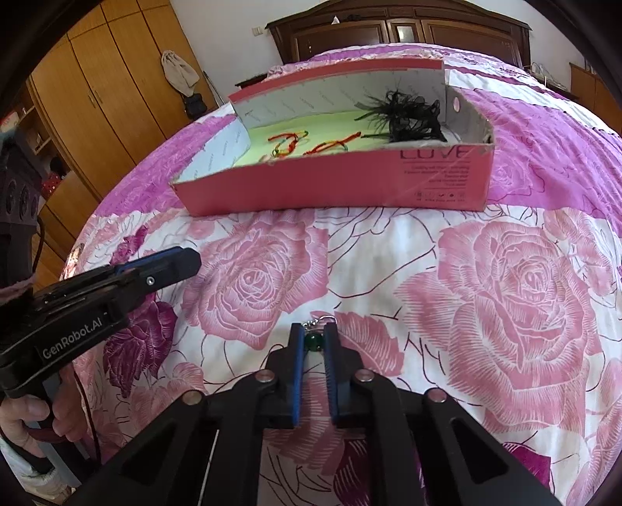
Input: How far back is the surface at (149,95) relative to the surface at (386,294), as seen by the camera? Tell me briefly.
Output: 110.0 centimetres more distance.
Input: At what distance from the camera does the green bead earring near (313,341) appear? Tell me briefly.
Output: Looks like 11.2 centimetres.
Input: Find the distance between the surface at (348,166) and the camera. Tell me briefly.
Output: The camera is 13.3 centimetres from the surface at (348,166).
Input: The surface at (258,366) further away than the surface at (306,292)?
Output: No.
